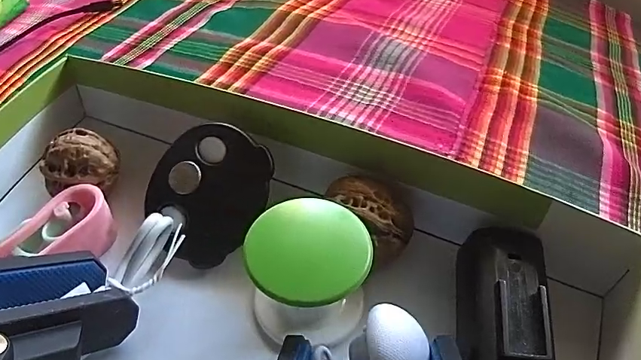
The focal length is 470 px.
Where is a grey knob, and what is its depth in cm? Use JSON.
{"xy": [395, 350], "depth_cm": 10.8}
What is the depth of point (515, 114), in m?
0.211
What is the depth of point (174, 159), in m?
0.138
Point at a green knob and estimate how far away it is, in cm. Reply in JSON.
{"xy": [308, 252], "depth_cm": 11.6}
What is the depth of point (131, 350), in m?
0.126
